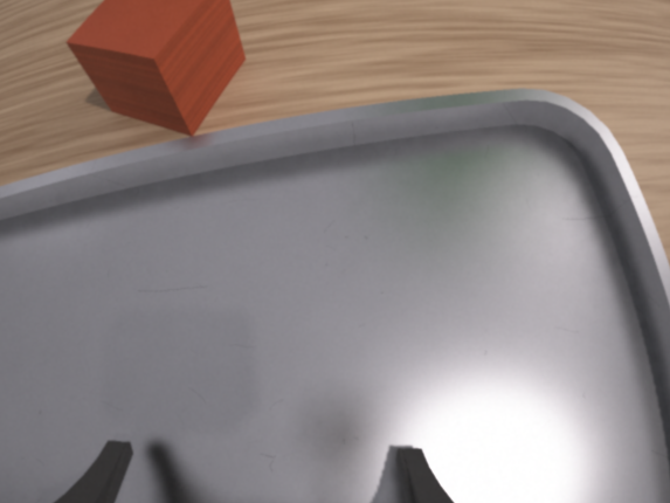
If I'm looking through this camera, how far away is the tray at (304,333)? 5.5 in
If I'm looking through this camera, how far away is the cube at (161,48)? 5.2 in
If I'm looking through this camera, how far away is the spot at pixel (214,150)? 6.0 in
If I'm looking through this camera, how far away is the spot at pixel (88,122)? 7.0 in
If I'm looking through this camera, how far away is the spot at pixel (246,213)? 6.1 in
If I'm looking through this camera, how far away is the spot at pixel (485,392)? 5.2 in
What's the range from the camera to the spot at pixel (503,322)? 5.5 in
